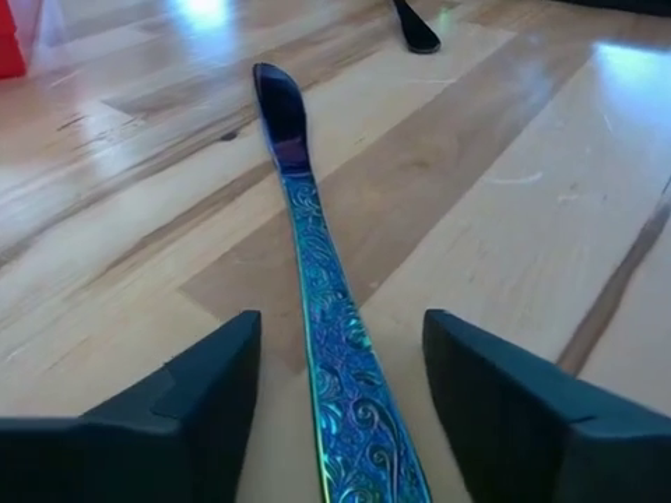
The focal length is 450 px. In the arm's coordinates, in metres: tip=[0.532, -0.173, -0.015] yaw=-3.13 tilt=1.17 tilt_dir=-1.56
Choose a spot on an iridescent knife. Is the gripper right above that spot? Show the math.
Iridescent knife: at (371, 468)
Where the gripper would land: (330, 338)
Offset right in the image ≈ 0.006 m
Offset up in the image ≈ -0.030 m
Image right, in the arm's axes = (cos(yaw), sin(yaw)) = (cos(-3.13), sin(-3.13)) = (-1.000, -0.012)
Image up, in the arm's axes = (-sin(yaw), cos(yaw)) = (0.012, -1.000)
Move = offset right * image right + offset up * image up = 0.006 * (-1.000, -0.012) + (-0.030) * (0.012, -1.000) = (-0.006, 0.030) m
Target = tip + move = (0.532, -0.173) + (-0.006, 0.030) = (0.526, -0.143) m
Length of the move = sqrt((-0.006)^2 + 0.030^2) = 0.031 m
Lined up (within 0.02 m)? 0.031 >= 0.02, so no
